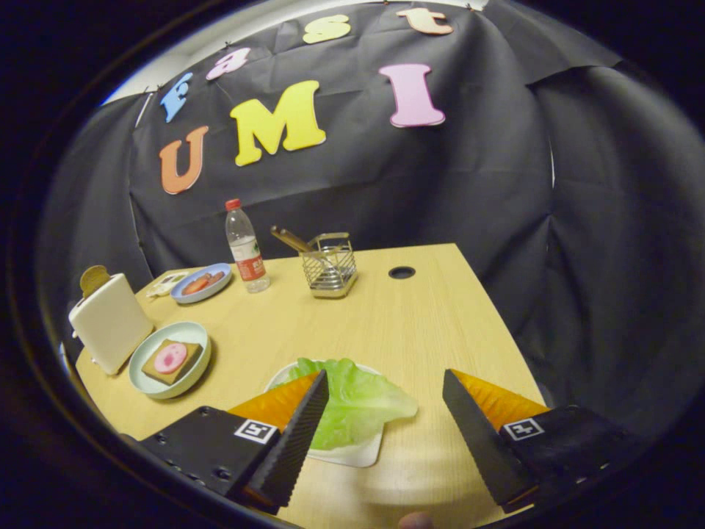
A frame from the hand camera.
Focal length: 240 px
Compare the depth of the leafy greens @ (355,404) and the wooden tabletop @ (396,324); which is closer to the camera? Format: JSON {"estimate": "leafy greens"}
For this photo, is the handled utensil @ (293,239) or the blue plate @ (219,283) closer to the camera? Format: JSON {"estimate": "handled utensil"}
Is it more than 100 cm from the camera to the spot at pixel (330,232)? Format: JSON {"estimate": false}
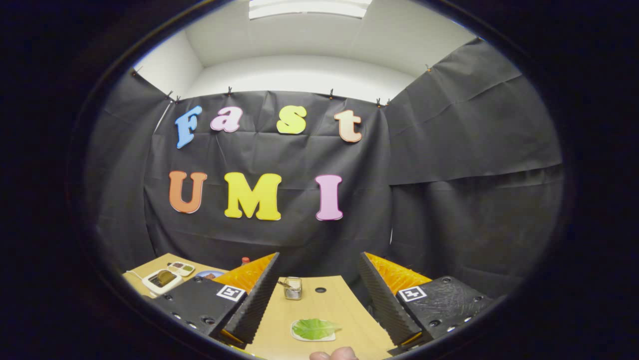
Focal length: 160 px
Compare the depth of the spot at pixel (300,80) and the spot at pixel (438,214); which is closer to the camera? Format: JSON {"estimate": "spot at pixel (438,214)"}
For this photo, is the spot at pixel (271,204) or the red cap @ (245,260) closer to the camera? Format: JSON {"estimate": "red cap @ (245,260)"}
Is it more than 30 cm from the camera to the small metal holder @ (293,288)? Format: JSON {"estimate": true}
